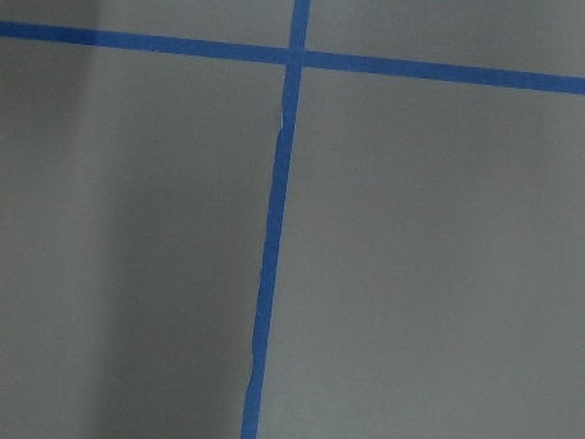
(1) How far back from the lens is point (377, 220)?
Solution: 359 mm
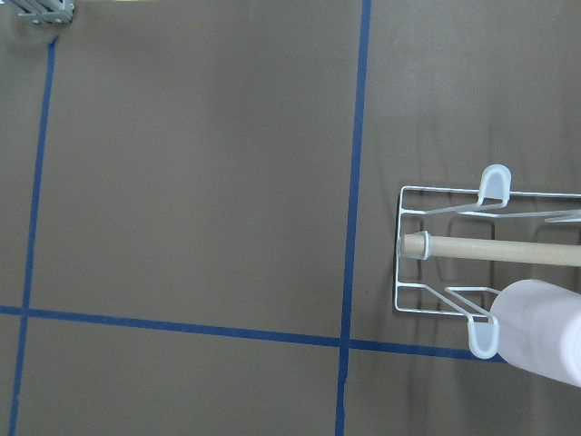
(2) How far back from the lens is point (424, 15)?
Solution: 474 mm
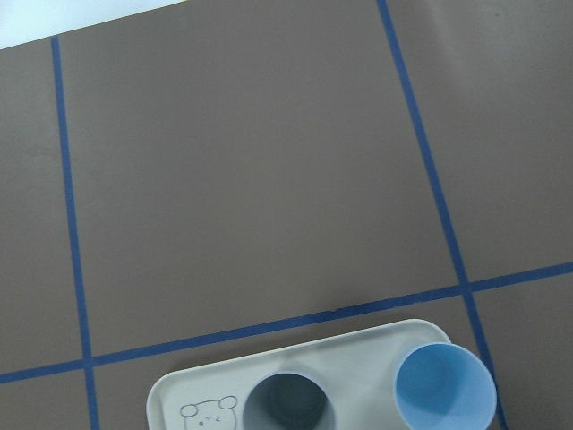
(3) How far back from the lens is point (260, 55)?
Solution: 486 mm
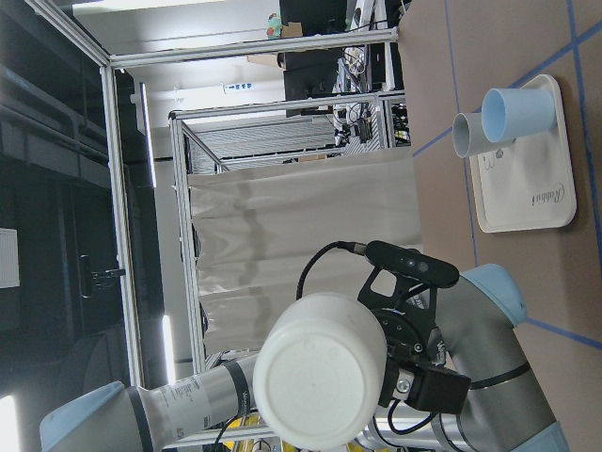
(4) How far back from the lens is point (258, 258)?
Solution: 1956 mm
